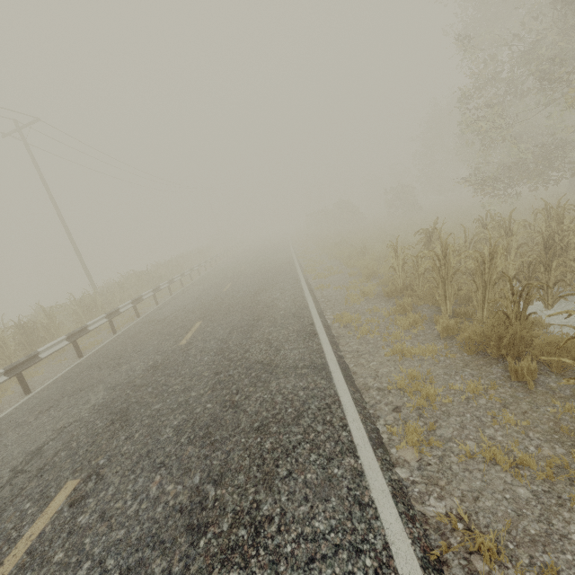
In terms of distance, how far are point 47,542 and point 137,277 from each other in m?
16.5

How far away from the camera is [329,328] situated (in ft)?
22.9

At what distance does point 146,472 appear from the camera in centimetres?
351

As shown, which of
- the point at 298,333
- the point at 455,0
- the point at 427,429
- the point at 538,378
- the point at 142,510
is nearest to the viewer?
the point at 142,510

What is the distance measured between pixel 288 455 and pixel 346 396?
4.13ft

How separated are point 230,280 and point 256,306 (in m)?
6.56

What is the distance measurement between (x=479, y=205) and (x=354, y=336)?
21442 millimetres

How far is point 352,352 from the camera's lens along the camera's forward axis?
18.5 feet

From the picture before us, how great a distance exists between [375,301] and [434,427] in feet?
16.4

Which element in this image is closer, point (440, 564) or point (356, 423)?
point (440, 564)

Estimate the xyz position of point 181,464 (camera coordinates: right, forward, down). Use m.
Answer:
(-1.30, 3.51, 2.16)

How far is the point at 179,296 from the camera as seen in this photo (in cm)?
1505

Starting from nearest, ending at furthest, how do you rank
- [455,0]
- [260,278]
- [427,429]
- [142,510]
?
[142,510] → [427,429] → [260,278] → [455,0]

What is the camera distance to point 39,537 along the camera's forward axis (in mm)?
2961

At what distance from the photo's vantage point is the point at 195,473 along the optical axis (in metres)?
3.35

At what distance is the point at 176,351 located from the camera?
720 cm

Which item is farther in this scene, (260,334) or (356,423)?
(260,334)

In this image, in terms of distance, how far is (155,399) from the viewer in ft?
16.9

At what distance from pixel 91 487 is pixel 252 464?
2.01 meters

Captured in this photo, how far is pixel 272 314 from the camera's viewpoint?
28.0 ft

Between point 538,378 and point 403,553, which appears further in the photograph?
point 538,378

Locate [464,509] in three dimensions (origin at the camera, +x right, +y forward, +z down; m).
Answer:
(1.57, 2.56, 1.98)
